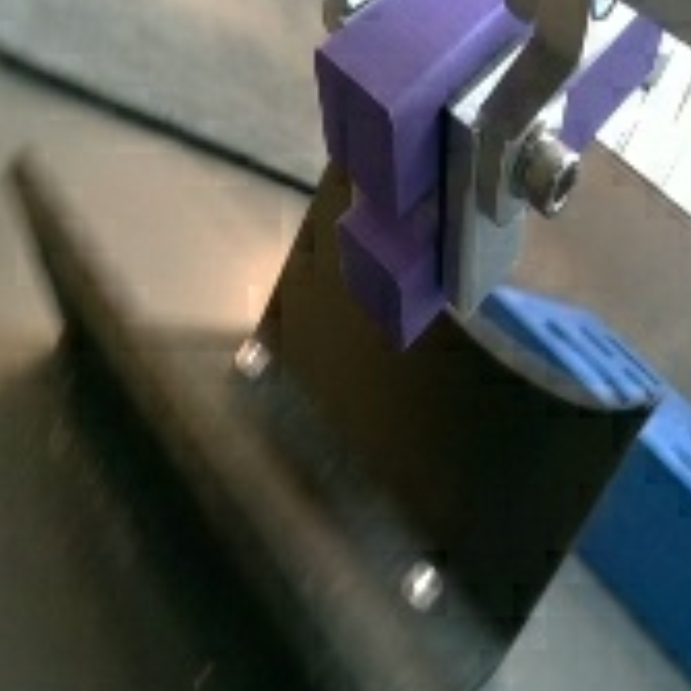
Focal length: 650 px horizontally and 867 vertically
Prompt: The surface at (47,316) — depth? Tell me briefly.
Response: About 18.5 cm from the camera.

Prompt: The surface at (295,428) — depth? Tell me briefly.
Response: About 20.2 cm from the camera.

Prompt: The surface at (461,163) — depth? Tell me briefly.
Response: About 11.8 cm from the camera.

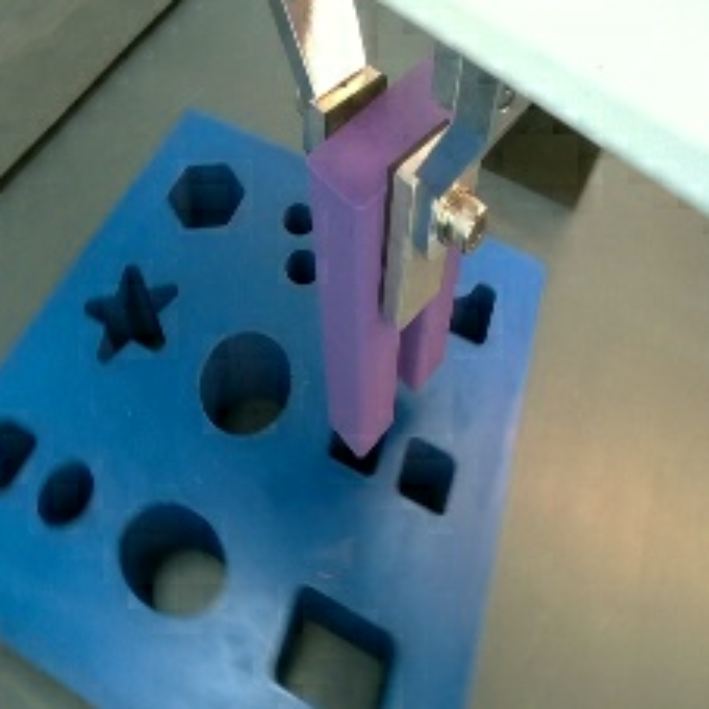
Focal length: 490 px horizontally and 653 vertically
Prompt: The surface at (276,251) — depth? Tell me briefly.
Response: About 26.2 cm from the camera.

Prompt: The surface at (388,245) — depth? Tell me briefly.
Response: About 13.6 cm from the camera.

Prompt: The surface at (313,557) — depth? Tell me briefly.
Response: About 19.6 cm from the camera.

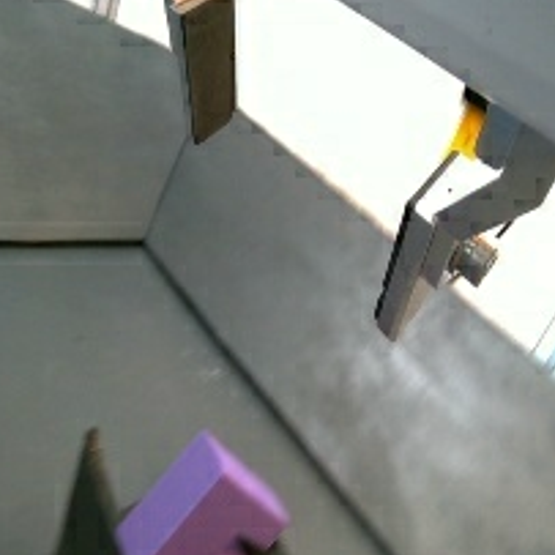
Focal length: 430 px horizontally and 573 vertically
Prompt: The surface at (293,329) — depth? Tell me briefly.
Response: About 45.2 cm from the camera.

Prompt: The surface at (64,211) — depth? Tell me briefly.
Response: About 44.7 cm from the camera.

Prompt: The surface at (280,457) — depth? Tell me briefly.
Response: About 38.6 cm from the camera.

